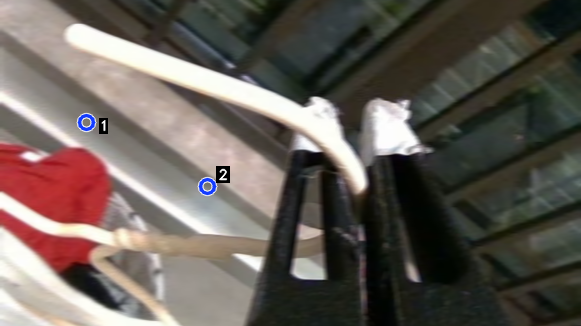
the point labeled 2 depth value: 34.3 in
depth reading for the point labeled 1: 35.1 in
